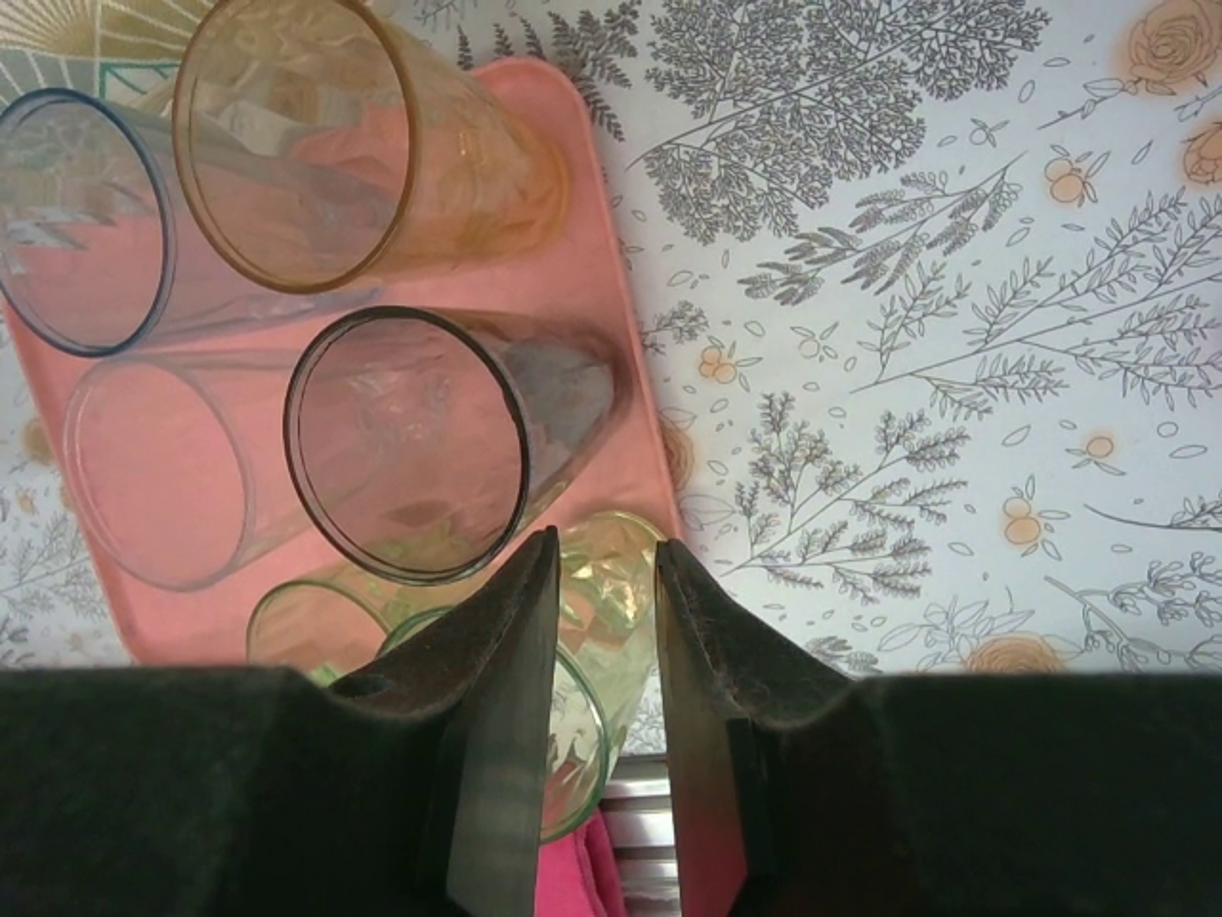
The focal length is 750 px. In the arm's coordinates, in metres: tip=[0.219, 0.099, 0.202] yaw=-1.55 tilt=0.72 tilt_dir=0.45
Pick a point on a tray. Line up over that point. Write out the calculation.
Tray: pixel (569, 277)
Spot straight below the gripper: (765, 408)
Offset right in the image ~ -0.087 m
Offset up in the image ~ 0.055 m
Image right, in the arm's axes = (cos(yaw), sin(yaw)) = (cos(-1.55), sin(-1.55)) = (0.021, -1.000)
Image up, in the arm's axes = (-sin(yaw), cos(yaw)) = (1.000, 0.021)
Move = offset right * image right + offset up * image up = -0.087 * (0.021, -1.000) + 0.055 * (1.000, 0.021) = (0.053, 0.088) m
Target = tip + move = (0.219, 0.099) + (0.053, 0.088) = (0.272, 0.187) m
Length of the move = sqrt(0.053**2 + 0.088**2) = 0.103 m
Lined up already (within 0.02 m)? 0.103 >= 0.02, so no
